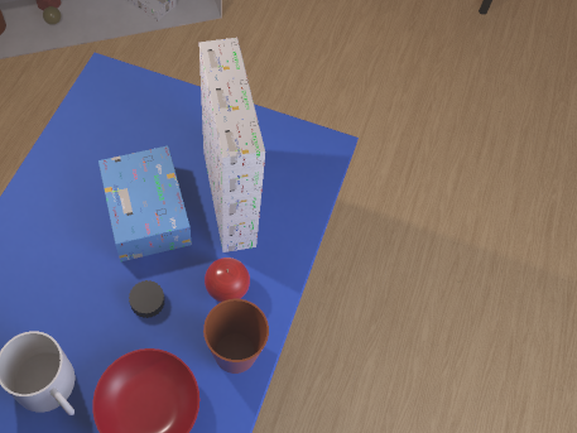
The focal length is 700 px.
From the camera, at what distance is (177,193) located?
43.83 inches

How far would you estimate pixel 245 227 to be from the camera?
3.552 feet

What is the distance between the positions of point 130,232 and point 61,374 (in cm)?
23.7

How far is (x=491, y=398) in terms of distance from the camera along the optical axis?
173.4 cm

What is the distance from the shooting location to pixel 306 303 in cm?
180.5

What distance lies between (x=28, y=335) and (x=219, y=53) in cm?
47.7

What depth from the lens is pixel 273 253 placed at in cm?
115.3

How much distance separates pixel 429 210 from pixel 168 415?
1.15 meters

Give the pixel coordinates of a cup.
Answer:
(235, 333)

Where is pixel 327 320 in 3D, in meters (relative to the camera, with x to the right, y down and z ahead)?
(0.097, 0.260, 1.790)

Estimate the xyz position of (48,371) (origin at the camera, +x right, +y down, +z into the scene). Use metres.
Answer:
(-0.356, 0.230, 1.028)

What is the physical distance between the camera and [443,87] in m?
2.17

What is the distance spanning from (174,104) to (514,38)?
1.43 meters

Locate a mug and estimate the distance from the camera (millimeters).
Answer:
(34,371), 1026 millimeters

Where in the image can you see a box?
(144, 203)

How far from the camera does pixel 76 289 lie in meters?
1.09

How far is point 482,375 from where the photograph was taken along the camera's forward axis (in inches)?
69.23
